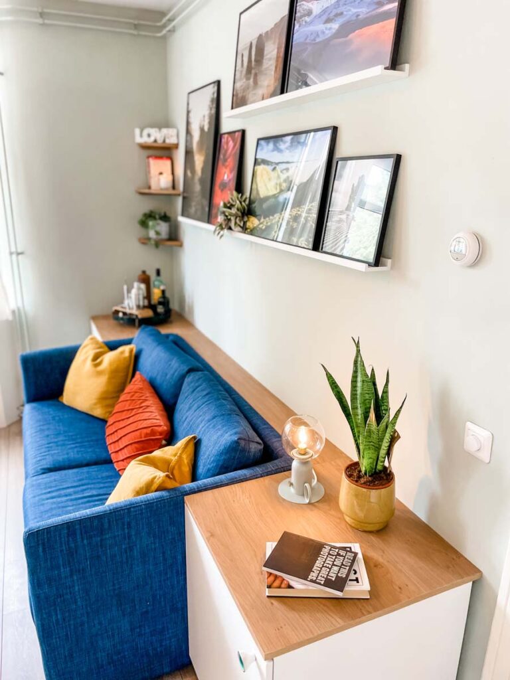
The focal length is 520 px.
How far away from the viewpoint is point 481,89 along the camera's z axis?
47.5 inches

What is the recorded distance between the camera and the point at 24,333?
365 cm

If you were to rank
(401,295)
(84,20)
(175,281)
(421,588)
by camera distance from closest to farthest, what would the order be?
(421,588), (401,295), (84,20), (175,281)

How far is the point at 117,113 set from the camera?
3.54 metres

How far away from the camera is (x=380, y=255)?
1550 millimetres

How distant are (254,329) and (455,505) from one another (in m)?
1.37

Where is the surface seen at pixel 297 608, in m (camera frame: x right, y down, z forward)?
(0.10, 0.64, 1.23)

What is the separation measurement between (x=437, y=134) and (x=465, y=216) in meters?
0.24

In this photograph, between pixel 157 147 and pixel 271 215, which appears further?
pixel 157 147

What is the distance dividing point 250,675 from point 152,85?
139 inches

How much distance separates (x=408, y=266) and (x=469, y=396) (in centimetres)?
41

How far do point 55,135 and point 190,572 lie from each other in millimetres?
2965

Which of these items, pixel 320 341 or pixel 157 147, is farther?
pixel 157 147

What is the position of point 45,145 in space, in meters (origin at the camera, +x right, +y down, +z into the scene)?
(-1.38, -1.28, 3.41)

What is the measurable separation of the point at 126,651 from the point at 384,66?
6.42 feet

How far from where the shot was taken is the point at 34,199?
11.4 ft

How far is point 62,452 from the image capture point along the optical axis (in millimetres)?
2410

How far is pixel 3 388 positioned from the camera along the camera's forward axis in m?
3.59

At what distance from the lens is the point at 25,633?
1978mm

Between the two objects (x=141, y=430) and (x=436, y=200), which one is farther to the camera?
(x=141, y=430)

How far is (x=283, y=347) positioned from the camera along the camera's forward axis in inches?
90.7

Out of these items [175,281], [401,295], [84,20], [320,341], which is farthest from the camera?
[175,281]

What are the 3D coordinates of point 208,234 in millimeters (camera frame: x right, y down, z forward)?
(-276, -629, 3094)
